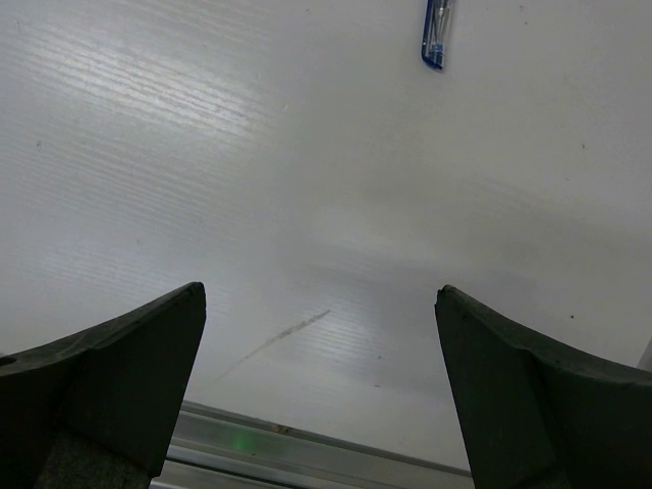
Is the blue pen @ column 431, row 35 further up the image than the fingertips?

yes

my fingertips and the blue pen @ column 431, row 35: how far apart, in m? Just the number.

0.158

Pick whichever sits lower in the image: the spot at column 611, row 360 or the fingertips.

the spot at column 611, row 360

